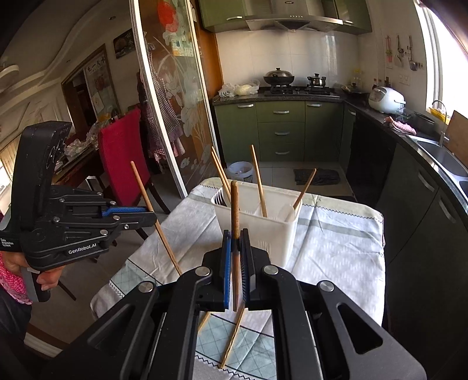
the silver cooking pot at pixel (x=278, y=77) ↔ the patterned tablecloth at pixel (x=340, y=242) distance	1639mm
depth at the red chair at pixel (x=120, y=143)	907mm
